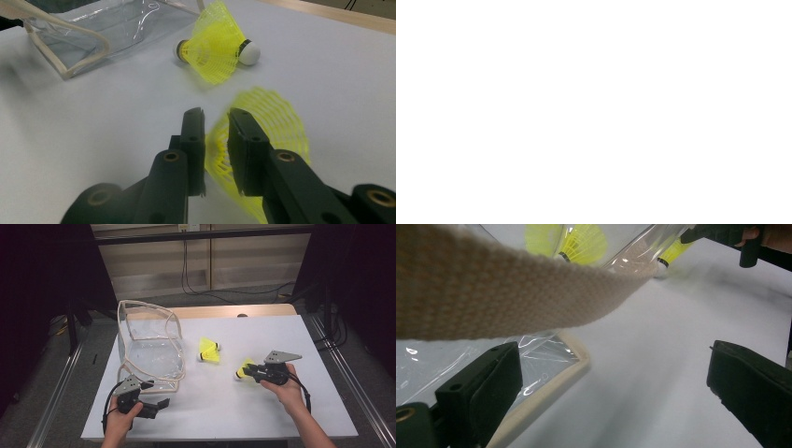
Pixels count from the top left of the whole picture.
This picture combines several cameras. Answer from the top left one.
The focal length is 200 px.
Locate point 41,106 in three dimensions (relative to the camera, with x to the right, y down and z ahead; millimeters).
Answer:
(-180, -7, 232)

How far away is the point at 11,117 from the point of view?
0.22 meters

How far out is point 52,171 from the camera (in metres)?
0.17

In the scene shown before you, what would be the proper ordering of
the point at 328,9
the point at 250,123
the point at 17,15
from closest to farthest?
the point at 250,123, the point at 17,15, the point at 328,9

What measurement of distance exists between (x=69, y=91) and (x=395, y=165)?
322 millimetres

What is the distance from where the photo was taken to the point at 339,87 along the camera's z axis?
0.688 ft

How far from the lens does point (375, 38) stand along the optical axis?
0.859 ft

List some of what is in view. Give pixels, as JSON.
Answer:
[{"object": "shuttlecock", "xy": [286, 127]}]

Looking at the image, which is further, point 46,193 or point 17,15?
point 17,15

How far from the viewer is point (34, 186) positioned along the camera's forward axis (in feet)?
0.54

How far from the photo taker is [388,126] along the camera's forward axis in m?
0.17

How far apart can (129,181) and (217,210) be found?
2.80 inches

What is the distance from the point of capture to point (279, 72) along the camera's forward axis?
0.23 m

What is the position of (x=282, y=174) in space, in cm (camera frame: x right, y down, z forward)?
(2.6, 1.9, 6.1)

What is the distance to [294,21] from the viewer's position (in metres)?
0.31

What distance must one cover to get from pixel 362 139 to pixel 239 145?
0.15 m

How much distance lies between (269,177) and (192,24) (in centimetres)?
31.8

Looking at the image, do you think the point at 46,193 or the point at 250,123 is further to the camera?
the point at 46,193
